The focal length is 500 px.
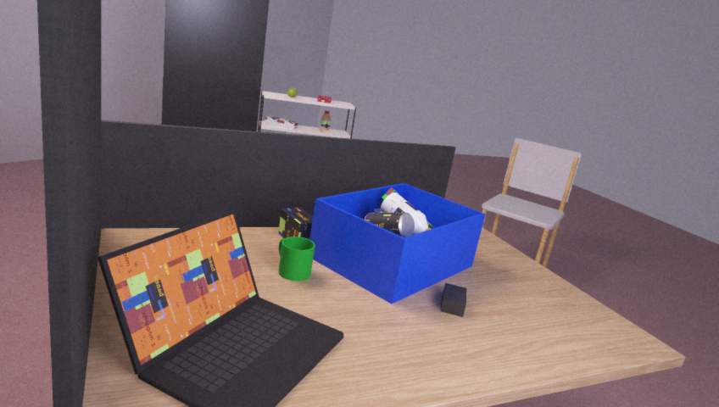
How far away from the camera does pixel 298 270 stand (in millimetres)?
1221

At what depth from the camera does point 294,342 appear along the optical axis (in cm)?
96.9

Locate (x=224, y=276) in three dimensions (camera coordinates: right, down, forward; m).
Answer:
(-0.279, 0.151, 1.025)

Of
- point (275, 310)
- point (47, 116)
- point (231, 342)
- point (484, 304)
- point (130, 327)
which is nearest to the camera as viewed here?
point (47, 116)

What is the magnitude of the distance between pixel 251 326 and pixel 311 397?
0.705ft

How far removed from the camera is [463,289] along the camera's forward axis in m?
1.258

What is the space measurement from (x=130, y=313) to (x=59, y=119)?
1.436 feet

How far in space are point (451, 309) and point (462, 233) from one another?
253mm

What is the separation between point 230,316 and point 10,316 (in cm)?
156.5

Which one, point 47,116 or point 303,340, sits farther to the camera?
point 303,340

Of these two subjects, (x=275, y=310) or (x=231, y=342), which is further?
(x=275, y=310)

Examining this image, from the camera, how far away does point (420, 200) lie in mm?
1576

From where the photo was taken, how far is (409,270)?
3.974 ft

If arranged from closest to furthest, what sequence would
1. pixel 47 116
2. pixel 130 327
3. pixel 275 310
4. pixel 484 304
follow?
1. pixel 47 116
2. pixel 130 327
3. pixel 275 310
4. pixel 484 304

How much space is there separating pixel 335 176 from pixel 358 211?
41.8 cm

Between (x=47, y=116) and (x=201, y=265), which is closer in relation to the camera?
(x=47, y=116)

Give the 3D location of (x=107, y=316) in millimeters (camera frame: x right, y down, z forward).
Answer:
(-493, 221, 970)

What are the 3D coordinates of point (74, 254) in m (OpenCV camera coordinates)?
(-0.340, 0.061, 0.591)

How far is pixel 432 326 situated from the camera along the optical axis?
1129mm

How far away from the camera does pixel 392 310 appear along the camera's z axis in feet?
3.835

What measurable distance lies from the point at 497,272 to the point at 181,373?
96.5cm

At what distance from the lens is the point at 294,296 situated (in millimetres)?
1159

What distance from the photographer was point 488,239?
5.723ft
